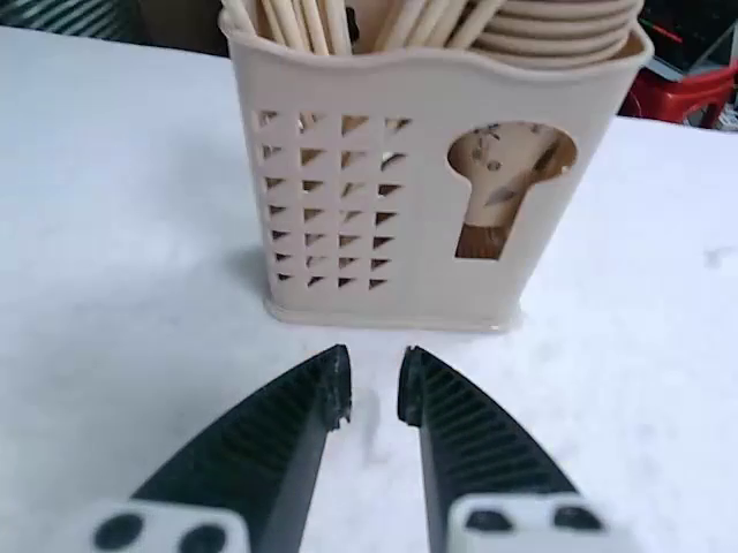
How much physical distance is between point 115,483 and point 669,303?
0.32 m

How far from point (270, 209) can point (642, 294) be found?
0.23m

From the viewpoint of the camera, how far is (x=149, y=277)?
316 mm

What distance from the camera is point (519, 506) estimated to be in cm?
7.8

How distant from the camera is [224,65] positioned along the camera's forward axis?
1.619 feet

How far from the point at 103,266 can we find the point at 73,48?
30.5 centimetres

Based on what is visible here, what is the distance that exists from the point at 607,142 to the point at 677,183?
0.214 ft

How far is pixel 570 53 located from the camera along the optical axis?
17.7 cm

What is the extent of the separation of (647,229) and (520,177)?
194 millimetres

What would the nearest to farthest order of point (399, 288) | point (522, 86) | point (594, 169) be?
point (522, 86)
point (399, 288)
point (594, 169)

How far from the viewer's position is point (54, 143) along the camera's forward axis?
1.313 ft

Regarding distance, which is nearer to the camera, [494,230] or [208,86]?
[494,230]

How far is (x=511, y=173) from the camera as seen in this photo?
0.697 ft

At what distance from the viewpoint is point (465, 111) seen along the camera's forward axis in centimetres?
18.6

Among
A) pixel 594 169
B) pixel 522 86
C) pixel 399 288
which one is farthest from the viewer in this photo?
pixel 594 169

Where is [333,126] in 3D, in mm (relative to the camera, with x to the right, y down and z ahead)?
(-17, -56, 194)

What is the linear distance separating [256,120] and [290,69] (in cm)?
2.6

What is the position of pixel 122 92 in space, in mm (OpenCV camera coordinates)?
(-223, -160, 452)

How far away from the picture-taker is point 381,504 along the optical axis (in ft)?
0.77

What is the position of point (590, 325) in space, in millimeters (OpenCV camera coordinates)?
(122, 28, 303)

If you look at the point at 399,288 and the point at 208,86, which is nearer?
the point at 399,288

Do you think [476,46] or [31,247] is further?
[31,247]

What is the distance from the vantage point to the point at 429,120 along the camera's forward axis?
0.19 metres
